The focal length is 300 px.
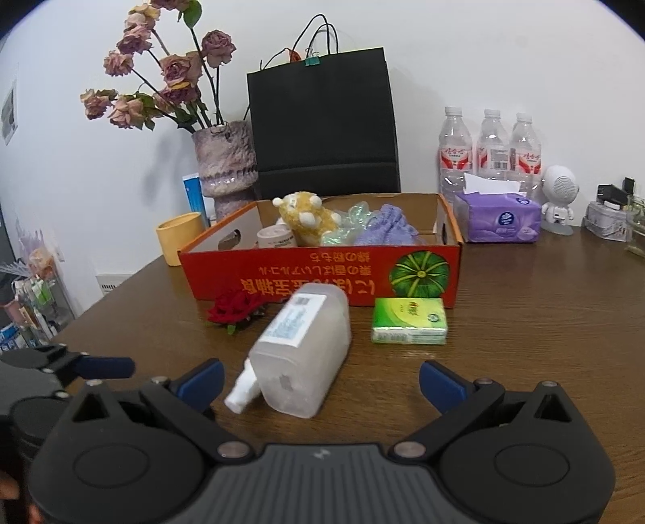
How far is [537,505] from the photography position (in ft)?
0.10

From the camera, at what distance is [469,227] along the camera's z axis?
41.7 cm

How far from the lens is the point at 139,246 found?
0.89m

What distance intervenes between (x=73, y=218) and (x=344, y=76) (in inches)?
49.08

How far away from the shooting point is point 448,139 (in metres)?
0.46

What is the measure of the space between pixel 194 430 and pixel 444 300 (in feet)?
0.90

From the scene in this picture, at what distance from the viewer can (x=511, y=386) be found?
0.19 metres

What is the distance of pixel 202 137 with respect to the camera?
505 mm

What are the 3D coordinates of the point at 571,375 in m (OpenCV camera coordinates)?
(0.210, 0.071, 0.180)

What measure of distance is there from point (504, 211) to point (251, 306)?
39.2cm

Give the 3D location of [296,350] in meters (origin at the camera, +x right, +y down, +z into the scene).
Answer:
(-0.015, 0.035, 0.176)

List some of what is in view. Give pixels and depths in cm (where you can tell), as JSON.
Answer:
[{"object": "red box", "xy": [322, 278]}, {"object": "table", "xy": [524, 362], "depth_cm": 20.8}]

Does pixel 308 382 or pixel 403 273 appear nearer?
pixel 308 382

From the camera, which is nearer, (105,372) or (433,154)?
(105,372)

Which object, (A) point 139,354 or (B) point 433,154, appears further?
(B) point 433,154

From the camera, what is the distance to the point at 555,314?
9.86 inches

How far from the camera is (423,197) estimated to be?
0.45m

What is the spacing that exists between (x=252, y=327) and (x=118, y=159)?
85.7 cm
